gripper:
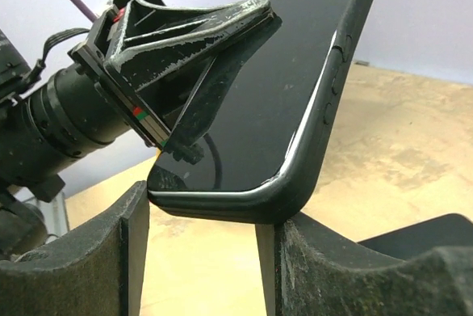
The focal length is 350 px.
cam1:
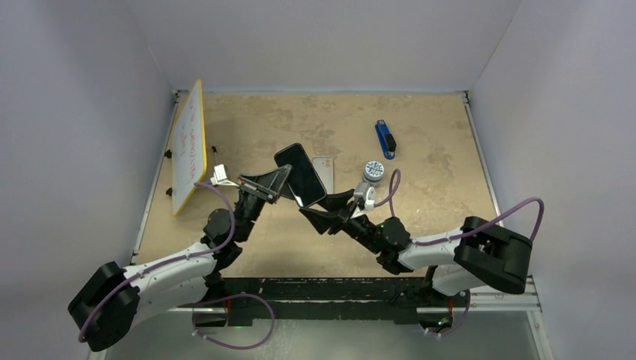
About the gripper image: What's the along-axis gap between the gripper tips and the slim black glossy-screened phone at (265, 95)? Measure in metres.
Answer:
0.013m
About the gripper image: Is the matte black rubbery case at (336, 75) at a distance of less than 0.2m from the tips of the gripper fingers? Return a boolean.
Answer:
true
